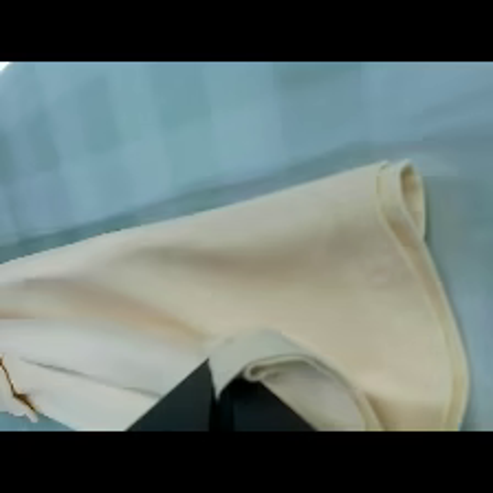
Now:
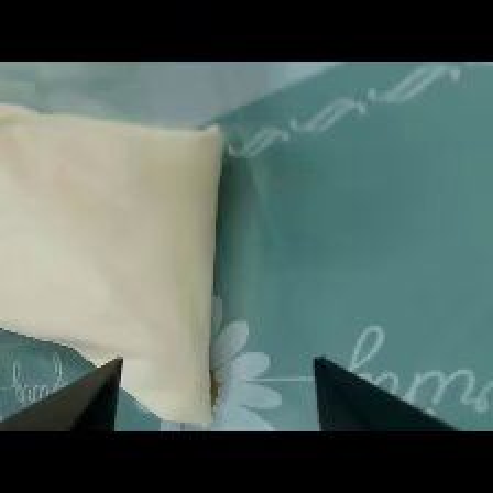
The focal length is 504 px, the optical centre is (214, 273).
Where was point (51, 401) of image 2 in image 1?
on the gripper
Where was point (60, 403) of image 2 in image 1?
on the gripper
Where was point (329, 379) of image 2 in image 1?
on the gripper
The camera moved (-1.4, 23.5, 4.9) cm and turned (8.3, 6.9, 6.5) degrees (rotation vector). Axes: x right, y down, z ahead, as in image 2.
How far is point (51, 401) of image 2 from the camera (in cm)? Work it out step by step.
In image 1: it moves with the camera, so can't triangulate
Estimated depth ≈ 15.0 cm
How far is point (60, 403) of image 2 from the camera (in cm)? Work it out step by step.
In image 1: it moves with the camera, so can't triangulate
Estimated depth ≈ 14.8 cm
